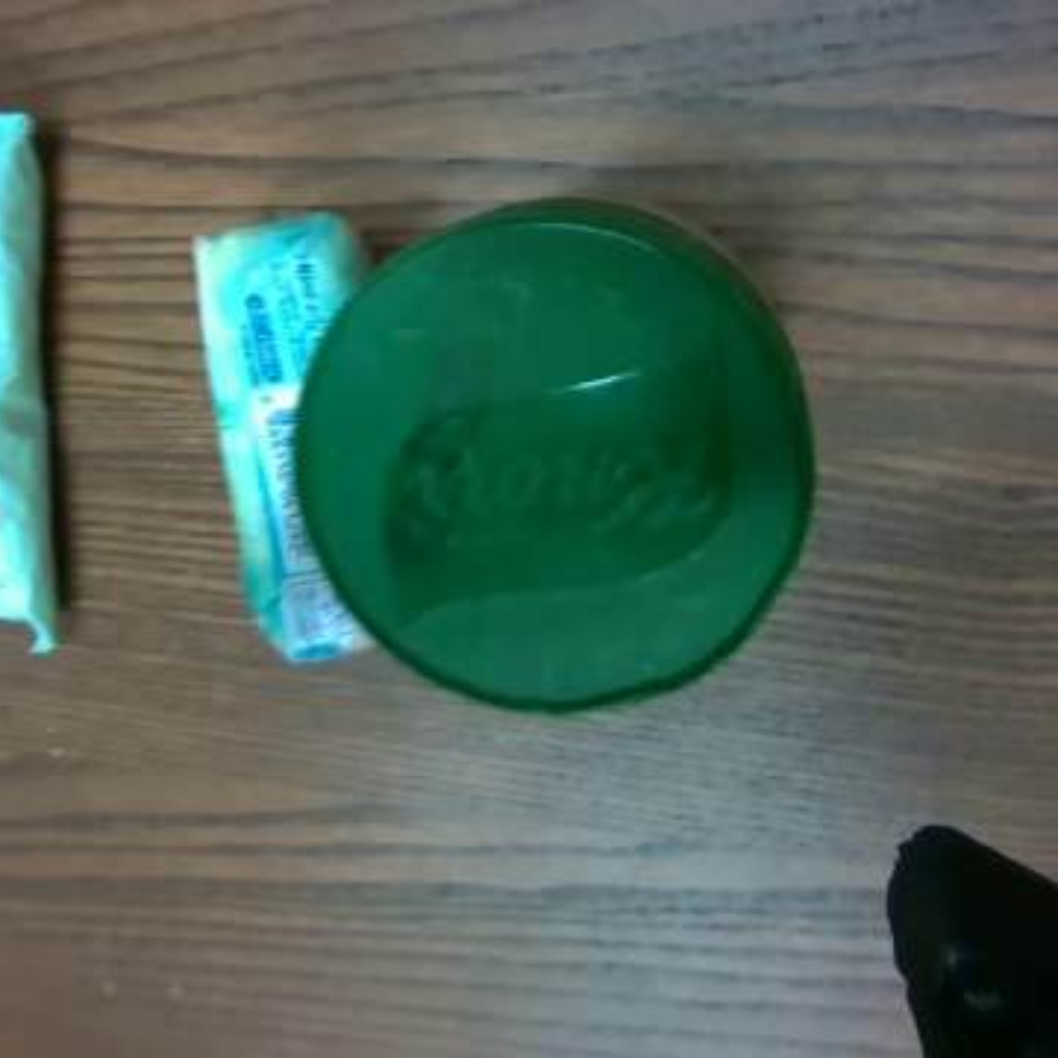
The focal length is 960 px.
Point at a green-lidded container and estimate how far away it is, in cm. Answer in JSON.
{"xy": [553, 427], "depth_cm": 11.6}
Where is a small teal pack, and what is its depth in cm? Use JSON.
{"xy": [280, 268], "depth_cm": 15.3}
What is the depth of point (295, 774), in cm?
24.7
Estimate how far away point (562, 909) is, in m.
0.239
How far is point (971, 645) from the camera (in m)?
0.193
